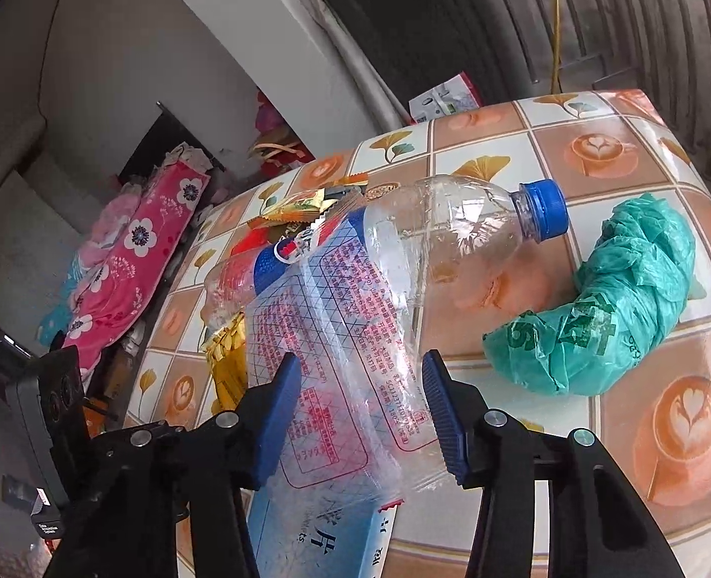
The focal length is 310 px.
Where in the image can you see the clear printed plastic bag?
[351, 337]

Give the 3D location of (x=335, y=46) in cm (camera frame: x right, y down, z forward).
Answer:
(-6.8, -73.6, 72.0)

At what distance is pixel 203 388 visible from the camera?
0.25 metres

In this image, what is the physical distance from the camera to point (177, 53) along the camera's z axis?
4.104 ft

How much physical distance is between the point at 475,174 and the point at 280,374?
0.20 meters

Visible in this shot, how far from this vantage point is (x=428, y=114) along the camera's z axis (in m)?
0.78

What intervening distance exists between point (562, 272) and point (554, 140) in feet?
0.42

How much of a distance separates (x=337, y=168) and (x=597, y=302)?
0.31m

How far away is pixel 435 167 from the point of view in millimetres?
245

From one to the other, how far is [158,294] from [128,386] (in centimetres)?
66.1

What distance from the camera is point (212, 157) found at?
6.630 feet

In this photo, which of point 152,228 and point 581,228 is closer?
point 581,228

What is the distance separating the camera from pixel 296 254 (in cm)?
16.3

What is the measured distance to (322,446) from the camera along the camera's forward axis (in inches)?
4.22

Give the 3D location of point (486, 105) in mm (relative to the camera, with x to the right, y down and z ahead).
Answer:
(399, -567, 762)

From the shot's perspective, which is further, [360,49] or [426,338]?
[360,49]

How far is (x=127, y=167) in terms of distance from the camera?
2330 millimetres

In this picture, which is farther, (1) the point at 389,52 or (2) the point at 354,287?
(1) the point at 389,52
